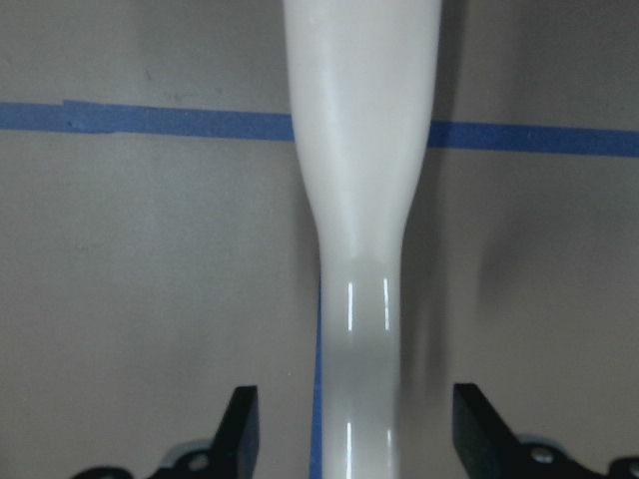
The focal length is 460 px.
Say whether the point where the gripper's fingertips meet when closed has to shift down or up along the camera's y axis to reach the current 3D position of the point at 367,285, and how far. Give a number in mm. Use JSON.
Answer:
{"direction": "up", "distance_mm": 47}

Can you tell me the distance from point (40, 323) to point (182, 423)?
79 mm

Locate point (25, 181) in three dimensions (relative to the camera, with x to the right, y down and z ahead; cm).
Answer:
(-11.5, -2.1, 17.7)

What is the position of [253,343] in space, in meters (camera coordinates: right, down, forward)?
(-0.032, 0.048, 0.206)

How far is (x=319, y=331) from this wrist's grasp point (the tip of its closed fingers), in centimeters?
4.9

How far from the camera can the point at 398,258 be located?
12.7cm

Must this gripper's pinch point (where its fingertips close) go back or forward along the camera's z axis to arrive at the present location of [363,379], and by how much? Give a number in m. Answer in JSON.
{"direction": "back", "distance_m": 0.031}

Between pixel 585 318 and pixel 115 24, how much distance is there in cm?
22.2

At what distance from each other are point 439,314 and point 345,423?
86mm

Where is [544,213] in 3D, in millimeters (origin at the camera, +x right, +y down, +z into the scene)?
(88, -9, 186)

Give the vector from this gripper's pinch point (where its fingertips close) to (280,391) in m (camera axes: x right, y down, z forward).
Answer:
(-0.032, 0.013, 0.057)

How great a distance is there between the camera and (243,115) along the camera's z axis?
0.554 feet

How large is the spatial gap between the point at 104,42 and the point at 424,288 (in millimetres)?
154

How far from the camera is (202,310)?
199 millimetres

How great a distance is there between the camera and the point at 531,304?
0.201 meters

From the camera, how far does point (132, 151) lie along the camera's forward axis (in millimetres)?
173

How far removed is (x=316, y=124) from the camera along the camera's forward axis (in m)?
0.115

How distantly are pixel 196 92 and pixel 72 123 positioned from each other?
4.8cm

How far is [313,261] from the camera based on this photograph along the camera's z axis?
0.628 feet

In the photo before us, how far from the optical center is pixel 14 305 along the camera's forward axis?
0.645 feet

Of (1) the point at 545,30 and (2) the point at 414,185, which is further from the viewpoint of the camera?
(1) the point at 545,30

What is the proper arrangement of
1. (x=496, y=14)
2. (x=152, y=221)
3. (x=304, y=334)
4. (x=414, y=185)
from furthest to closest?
(x=304, y=334) → (x=152, y=221) → (x=496, y=14) → (x=414, y=185)

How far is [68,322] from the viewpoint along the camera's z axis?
7.89 inches

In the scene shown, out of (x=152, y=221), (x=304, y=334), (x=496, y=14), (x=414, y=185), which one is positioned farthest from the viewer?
(x=304, y=334)

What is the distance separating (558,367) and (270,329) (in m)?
0.135

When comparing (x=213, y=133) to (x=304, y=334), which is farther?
(x=304, y=334)

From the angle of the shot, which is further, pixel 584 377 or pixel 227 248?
pixel 584 377
